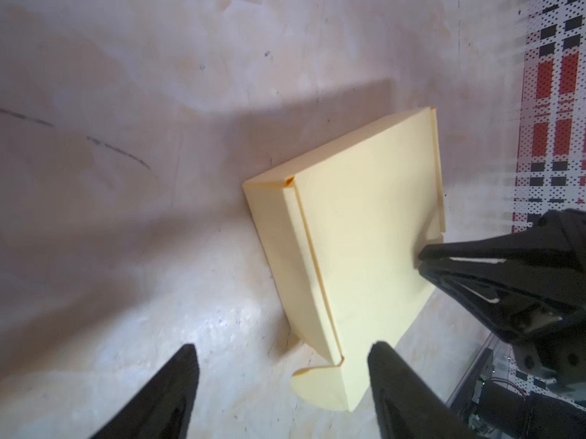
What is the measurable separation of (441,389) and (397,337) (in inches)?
11.33

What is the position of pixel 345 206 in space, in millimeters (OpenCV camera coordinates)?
(28, -7, 133)

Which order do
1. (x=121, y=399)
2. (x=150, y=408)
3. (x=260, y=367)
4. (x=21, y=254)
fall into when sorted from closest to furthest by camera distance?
(x=150, y=408)
(x=21, y=254)
(x=121, y=399)
(x=260, y=367)

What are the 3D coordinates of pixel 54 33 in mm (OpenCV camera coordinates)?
(-86, -62, 85)

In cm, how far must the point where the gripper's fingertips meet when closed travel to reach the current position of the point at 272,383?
8.9

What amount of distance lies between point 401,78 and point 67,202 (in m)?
0.259

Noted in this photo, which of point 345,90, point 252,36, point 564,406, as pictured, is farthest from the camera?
point 564,406

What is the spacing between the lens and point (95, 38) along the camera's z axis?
92 mm

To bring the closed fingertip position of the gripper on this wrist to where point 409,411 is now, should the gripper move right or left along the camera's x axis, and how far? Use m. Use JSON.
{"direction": "right", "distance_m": 0.036}

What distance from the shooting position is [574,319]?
14.5 centimetres

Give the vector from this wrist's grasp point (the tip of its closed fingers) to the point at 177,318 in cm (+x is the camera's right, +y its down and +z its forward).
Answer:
(-5.4, -0.4, 2.7)

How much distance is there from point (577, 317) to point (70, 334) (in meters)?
0.251

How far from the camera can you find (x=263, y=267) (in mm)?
152

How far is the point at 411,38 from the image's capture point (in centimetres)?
23.5

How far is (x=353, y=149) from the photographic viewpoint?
0.439 feet

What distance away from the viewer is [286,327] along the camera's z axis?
169 millimetres

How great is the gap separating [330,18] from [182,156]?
0.447 ft

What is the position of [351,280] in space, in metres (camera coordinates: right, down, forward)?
(0.032, 0.032, 0.140)

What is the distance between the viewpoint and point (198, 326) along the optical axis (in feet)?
0.424

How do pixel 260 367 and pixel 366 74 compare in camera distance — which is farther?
pixel 366 74

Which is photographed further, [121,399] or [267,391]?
[267,391]

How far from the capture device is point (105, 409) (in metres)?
0.106

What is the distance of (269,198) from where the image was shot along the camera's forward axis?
0.120 metres

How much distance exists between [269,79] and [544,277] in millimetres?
194

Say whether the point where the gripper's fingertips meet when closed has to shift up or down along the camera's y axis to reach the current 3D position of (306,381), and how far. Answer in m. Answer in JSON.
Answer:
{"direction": "down", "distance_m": 0.045}

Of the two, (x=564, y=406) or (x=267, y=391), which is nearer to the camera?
(x=267, y=391)

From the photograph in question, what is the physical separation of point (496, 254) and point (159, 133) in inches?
8.39
